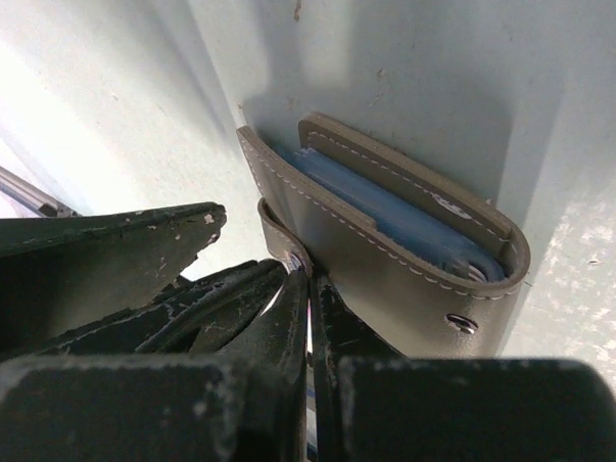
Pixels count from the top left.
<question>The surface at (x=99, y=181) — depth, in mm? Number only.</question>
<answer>269</answer>
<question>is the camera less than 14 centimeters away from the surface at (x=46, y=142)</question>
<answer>no</answer>
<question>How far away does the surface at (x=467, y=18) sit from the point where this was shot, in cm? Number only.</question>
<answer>6.7</answer>
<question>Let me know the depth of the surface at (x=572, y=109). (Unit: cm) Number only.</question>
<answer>6.8</answer>
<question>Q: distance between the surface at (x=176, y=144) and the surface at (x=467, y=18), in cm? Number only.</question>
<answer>12.2</answer>
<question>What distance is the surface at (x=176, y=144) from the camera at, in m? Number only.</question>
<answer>0.164</answer>
